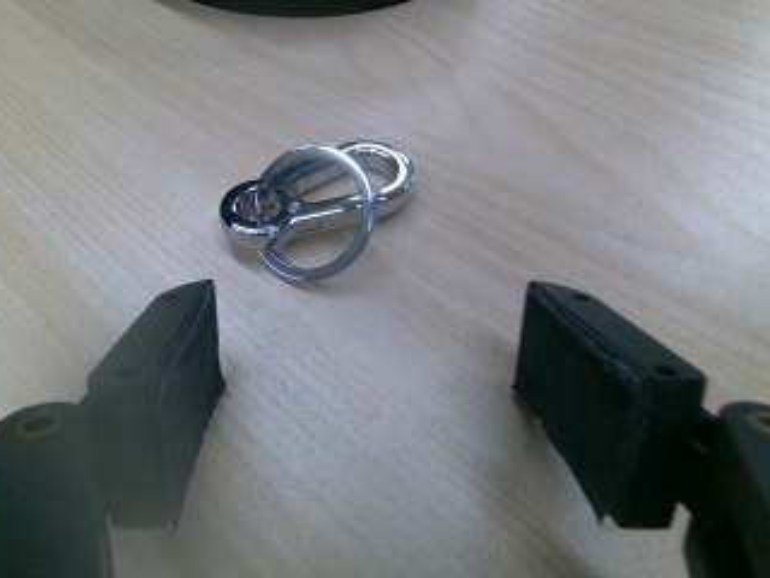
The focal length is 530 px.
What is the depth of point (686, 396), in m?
0.06
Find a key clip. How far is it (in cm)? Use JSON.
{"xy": [321, 208], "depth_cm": 12.7}
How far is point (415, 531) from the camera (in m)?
0.10
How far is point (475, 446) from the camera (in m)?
0.10
